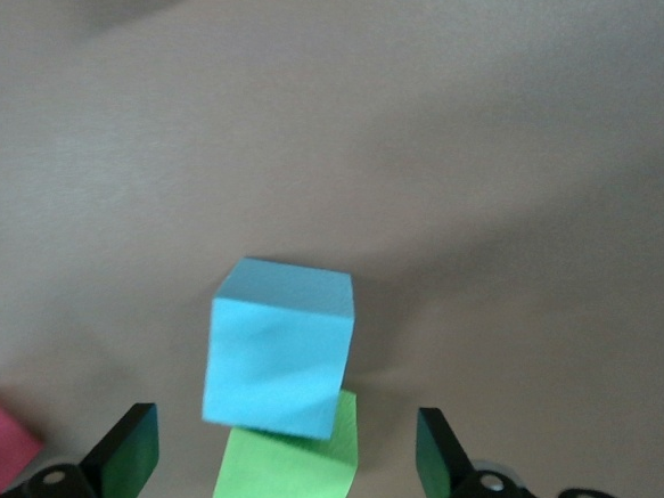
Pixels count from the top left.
Q1. Tell me whether the light blue block at x=283, y=319 needs to go down or up in the image to reach the green block at x=280, y=482.
A1. down

Q2. Can you tell me whether moving the gripper 0.07 m forward would bring its fingertips beyond the green block at x=280, y=482? (yes/no)
A2. yes

